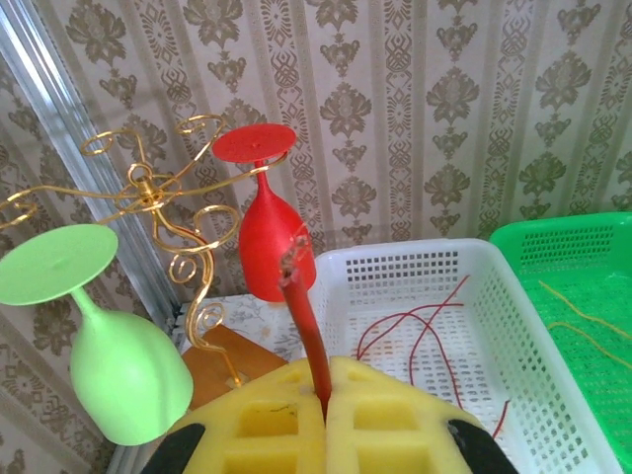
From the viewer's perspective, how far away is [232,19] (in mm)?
446

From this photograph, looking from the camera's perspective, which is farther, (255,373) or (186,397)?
(255,373)

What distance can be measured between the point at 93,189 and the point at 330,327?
15.08 inches

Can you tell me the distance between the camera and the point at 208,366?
53.7 centimetres

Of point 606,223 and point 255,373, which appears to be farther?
point 606,223

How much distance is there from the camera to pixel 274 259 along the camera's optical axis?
15.05 inches

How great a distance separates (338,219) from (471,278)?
21.9 centimetres

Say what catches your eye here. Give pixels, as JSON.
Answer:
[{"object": "red cable", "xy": [308, 331]}]

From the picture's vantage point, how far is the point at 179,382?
329mm

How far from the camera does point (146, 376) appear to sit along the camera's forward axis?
11.72 inches

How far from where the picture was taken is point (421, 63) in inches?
18.86

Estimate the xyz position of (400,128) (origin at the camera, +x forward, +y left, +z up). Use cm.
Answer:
(52.8, -11.1, 14.9)

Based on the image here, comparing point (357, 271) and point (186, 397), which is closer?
point (186, 397)

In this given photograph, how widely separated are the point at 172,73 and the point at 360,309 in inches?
16.61

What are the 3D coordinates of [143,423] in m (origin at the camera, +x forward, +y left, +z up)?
(0.306, 0.141, -0.149)

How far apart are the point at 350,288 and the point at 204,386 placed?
0.248 metres

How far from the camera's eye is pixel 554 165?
562mm

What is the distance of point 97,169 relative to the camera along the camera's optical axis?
531mm
